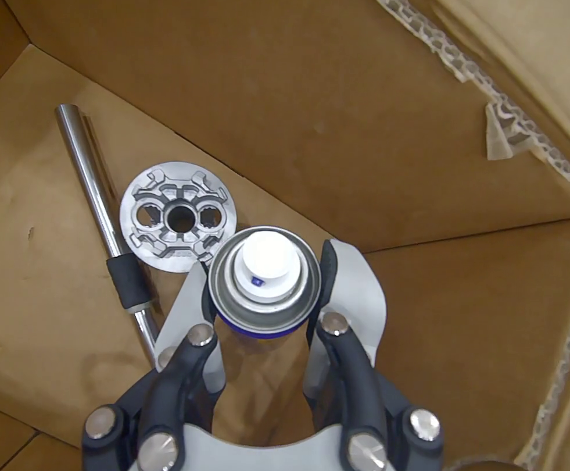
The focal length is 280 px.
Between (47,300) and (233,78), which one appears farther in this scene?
(47,300)

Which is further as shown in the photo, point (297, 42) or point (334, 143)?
point (334, 143)

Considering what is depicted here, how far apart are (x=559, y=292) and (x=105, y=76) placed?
10.01 inches

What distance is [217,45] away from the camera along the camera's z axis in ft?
0.360

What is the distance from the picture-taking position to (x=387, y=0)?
7.1cm

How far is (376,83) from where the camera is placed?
0.307ft

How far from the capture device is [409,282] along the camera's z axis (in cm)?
16.2

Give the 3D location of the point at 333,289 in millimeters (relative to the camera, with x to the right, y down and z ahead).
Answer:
(16, 19, 94)

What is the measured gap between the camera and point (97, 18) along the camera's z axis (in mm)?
126

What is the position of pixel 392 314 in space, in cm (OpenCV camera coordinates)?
(6.1, 4.7, 16.1)

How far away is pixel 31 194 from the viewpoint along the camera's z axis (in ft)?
0.569

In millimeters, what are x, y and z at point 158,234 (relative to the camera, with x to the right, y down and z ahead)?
(-68, 1, 146)

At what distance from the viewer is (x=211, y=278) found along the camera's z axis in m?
0.099

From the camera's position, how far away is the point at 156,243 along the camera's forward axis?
0.145 metres

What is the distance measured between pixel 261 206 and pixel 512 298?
157 millimetres

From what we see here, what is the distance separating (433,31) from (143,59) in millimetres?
133

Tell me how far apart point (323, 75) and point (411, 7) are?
3.5 centimetres

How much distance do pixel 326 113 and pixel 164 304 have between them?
6.21 inches

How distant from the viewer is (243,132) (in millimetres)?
159

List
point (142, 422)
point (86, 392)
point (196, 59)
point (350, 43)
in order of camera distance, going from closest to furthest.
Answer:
point (142, 422) < point (350, 43) < point (196, 59) < point (86, 392)

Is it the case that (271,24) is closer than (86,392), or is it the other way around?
(271,24)

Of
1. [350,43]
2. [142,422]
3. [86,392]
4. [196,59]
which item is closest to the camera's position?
[142,422]

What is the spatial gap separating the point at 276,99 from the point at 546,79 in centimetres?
9.0
